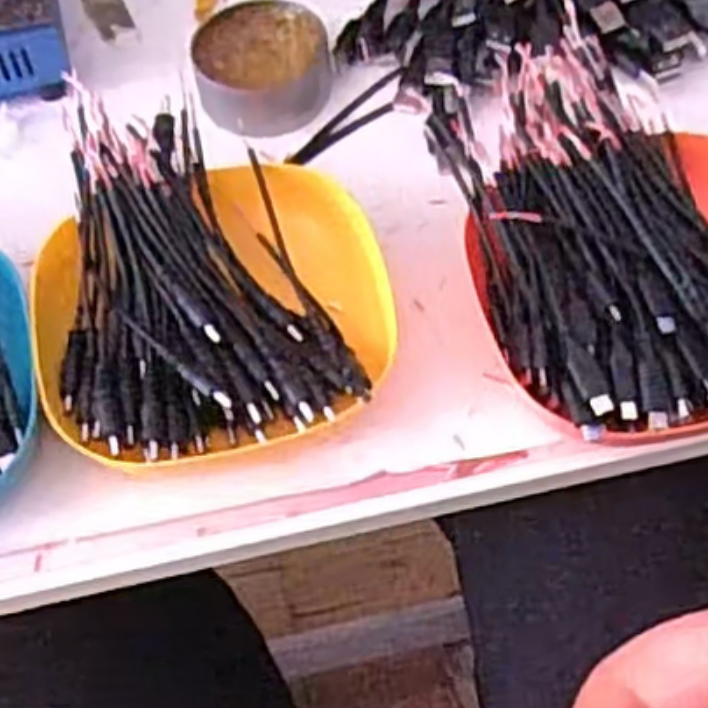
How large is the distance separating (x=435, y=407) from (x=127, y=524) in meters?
0.128

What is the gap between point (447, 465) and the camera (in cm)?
41.4

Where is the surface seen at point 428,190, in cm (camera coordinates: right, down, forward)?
(3.4, -7.4, 50.1)

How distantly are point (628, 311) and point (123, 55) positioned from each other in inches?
11.55

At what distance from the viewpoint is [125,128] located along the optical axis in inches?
18.15

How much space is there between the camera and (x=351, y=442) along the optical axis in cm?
42.3

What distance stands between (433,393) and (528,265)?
0.202ft

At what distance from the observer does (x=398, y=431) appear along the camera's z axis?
0.425 meters

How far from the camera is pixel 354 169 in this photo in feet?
1.675

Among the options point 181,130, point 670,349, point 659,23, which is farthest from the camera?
point 659,23

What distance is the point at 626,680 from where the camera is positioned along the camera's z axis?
219 mm

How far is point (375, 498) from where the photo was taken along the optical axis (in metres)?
0.413

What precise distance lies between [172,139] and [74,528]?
17.0 cm

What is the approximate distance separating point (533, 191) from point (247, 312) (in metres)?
0.122

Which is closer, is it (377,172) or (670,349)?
(670,349)

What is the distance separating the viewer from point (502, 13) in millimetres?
529

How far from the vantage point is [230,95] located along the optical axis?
511mm

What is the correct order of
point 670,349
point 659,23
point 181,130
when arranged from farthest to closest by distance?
point 659,23 > point 181,130 > point 670,349

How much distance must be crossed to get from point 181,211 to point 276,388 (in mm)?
90

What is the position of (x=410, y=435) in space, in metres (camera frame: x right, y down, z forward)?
(0.022, 0.032, 0.424)

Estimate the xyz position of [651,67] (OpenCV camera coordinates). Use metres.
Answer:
(0.137, -0.131, 0.516)

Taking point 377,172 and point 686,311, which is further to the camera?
point 377,172

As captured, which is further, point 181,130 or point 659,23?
point 659,23
